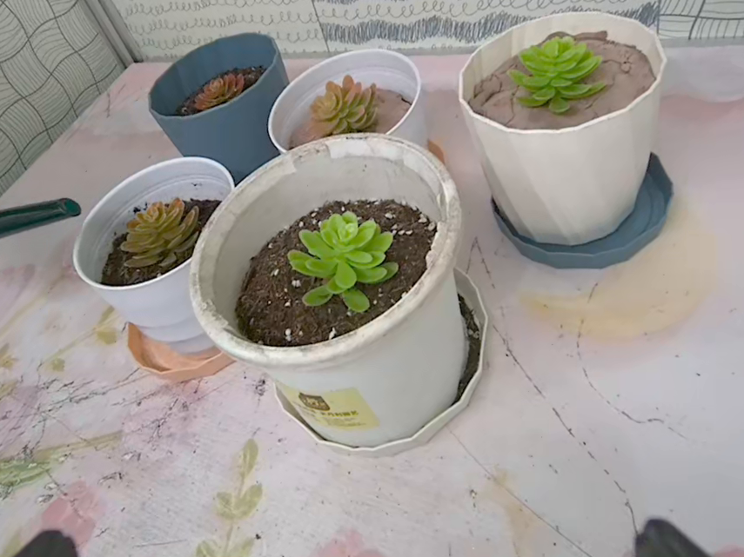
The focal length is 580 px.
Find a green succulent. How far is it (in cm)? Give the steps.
Position in the image: (345, 248)
Edge pixels: (289, 254), (397, 268)
Span in pixels = √((397 − 289)² + (268 − 254)²) = 109 px
Real span ≈ 6.7 cm
Depth = focal length × real span / span in pixels = 580 × 6.7 / 109 = 35.7 cm
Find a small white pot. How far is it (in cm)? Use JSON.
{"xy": [154, 303], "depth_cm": 41.4}
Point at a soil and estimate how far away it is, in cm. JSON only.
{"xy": [276, 317], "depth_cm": 35.8}
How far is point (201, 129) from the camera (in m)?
0.529
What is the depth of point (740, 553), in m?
0.303
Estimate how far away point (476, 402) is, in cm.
39.9
